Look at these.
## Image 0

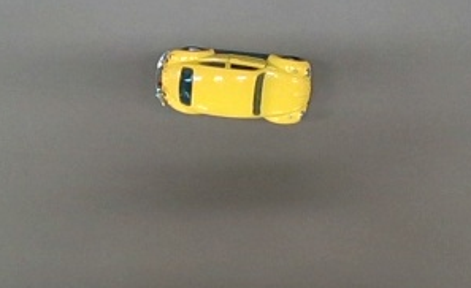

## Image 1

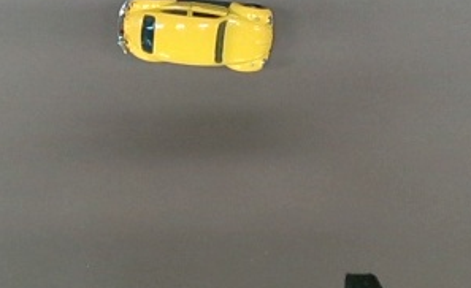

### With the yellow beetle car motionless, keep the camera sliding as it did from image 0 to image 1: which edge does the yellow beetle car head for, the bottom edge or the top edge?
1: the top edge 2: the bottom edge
1

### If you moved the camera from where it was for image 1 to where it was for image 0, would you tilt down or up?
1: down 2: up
2

